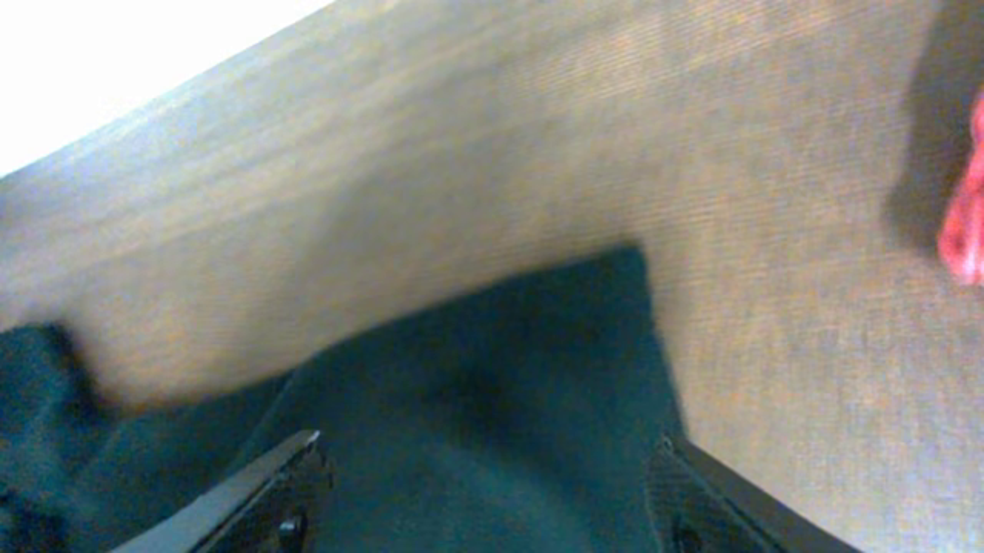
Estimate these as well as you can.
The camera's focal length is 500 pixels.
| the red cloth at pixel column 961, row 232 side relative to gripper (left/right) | right |
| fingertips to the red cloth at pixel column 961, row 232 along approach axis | 6.4 centimetres |
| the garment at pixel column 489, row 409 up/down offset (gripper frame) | 6.7 centimetres down |
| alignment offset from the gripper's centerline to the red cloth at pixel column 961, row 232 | 13.6 centimetres right, then 2.3 centimetres up |
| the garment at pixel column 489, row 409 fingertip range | 11.6 centimetres |
